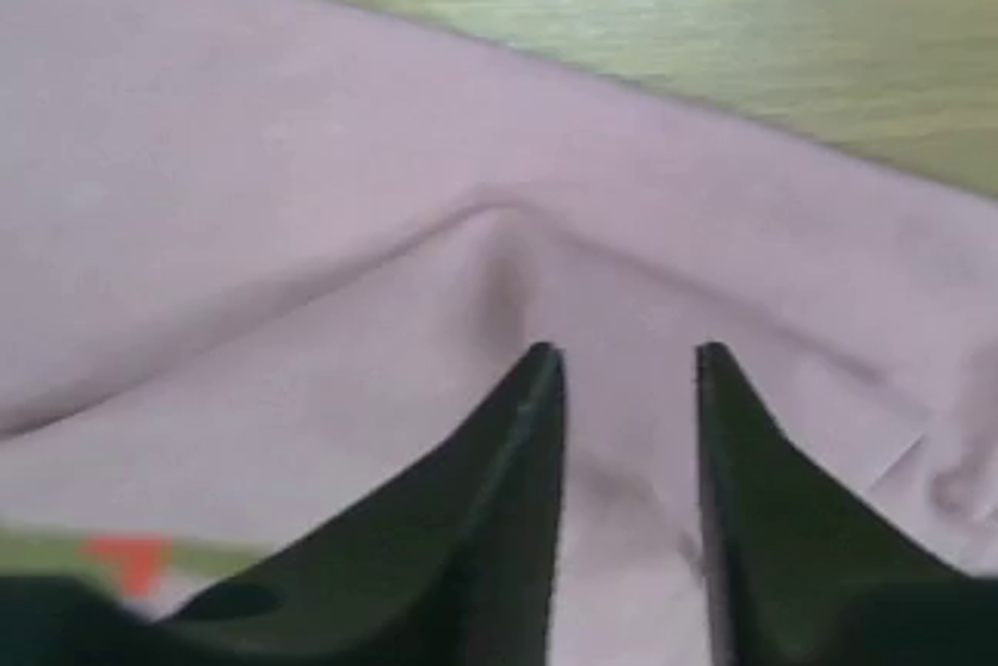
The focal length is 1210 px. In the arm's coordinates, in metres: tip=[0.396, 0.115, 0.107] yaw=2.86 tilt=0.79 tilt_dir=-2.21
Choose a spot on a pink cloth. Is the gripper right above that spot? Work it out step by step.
Pink cloth: pixel (81, 235)
Where the gripper would land: (479, 247)
Offset right in the picture ≈ -0.073 m
Offset up in the picture ≈ 0.006 m
Picture right, in the arm's axes = (cos(yaw), sin(yaw)) = (cos(2.86), sin(2.86)) = (-0.961, 0.278)
Picture up, in the arm's axes = (-sin(yaw), cos(yaw)) = (-0.278, -0.961)
Move = offset right × picture right + offset up × picture up = -0.073 × (-0.961, 0.278) + 0.006 × (-0.278, -0.961) = (0.068, -0.026) m
Goal = tip + move = (0.396, 0.115) + (0.068, -0.026) = (0.464, 0.089) m
Length of the move = √(0.068² + (-0.026)²) = 0.073 m
Lined up (within 0.02 m)? 0.073 ≥ 0.02, so no
